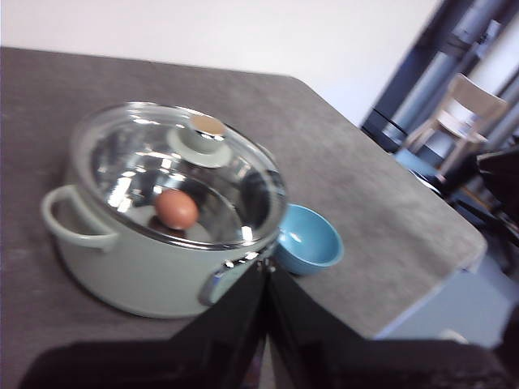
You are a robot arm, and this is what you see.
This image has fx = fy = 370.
Only counting the approach direction, the lid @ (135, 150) is forward of the fingertip plane by 322 mm.
The brown egg lies ahead of the gripper tips, along the gripper axis, by 278 mm.
To center on the lid, the arm must translate left.
